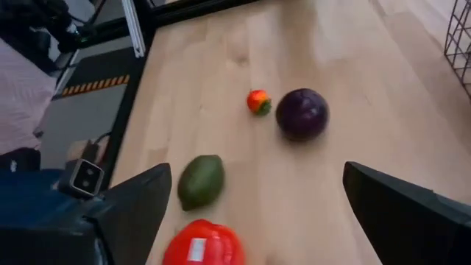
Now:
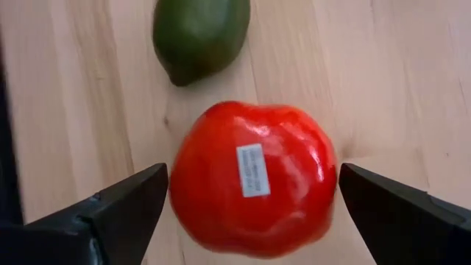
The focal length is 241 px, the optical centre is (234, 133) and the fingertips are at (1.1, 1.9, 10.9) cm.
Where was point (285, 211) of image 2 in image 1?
out of view
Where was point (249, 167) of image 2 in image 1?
[197, 248]
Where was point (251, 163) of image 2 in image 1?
[199, 246]
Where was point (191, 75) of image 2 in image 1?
[190, 207]
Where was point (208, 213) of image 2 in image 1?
out of view
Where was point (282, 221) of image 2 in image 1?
out of view
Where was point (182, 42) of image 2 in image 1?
[186, 193]
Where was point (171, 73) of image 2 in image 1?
[182, 205]
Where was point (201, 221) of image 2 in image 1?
out of view
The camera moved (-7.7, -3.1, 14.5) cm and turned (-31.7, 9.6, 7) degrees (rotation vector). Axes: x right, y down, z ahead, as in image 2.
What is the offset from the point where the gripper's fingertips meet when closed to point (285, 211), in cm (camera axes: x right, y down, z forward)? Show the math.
Match in image 1: out of view, so can't triangulate
Depth ≈ 9.1 cm
Right of the camera = (x - centre x) · depth / focal length = (285 - 234) · 9.1 / 241 = 1.9 cm
Down from the camera = (y - centre y) · depth / focal length = (211 - 133) · 9.1 / 241 = 2.9 cm
Offset = (right, down, depth) - fingertips = (1.9, 2.9, 9.1) - (1.1, 1.9, 10.9) = (0.8, 1.0, -1.8) cm
Would closing now pinch that exact spot? yes
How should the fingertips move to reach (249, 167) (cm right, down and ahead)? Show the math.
Match in image 1: (197, 248)
Lens distortion: small
Corrected for the turn = (197, 248) rotated by (31.7, -9.6, -7) degrees = (165, 114)
Shift in x = 165 - 249 = -84 px
Pixels from centre = 165 - 234 = -69 px
Depth = (focal length · move right - pixels from centre · move ahead) / shift = (241 · (-7.7) - (-69) · 14.5) / (-84) = (-1855.7 - (-1000.5)) / (-84) = -855.2 / (-84) = 10.2 cm
Right of the camera = (x - centre x) · depth / focal length = (249 - 234) · 10.2 / 241 = 0.6 cm
Down from the camera = (y - centre y) · depth / focal length = (167 - 133) · 10.2 / 241 = 1.4 cm
Offset = (right, down, depth) - fingertips = (0.6, 1.4, 10.2) - (1.1, 1.9, 10.9) = (-0.5, -0.5, -0.7) cm
Would closing now pinch that exact spot? yes
